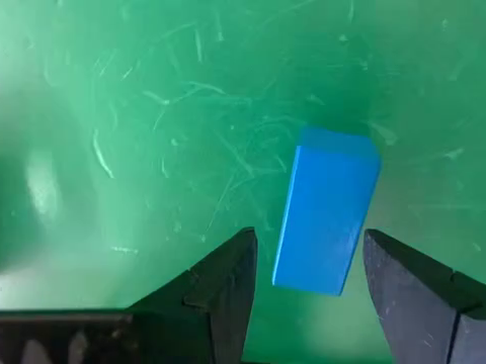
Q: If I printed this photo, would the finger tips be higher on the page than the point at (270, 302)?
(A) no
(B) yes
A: (B)
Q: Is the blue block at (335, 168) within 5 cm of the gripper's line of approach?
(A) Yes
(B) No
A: (A)
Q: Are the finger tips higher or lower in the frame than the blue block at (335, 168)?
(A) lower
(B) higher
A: (A)
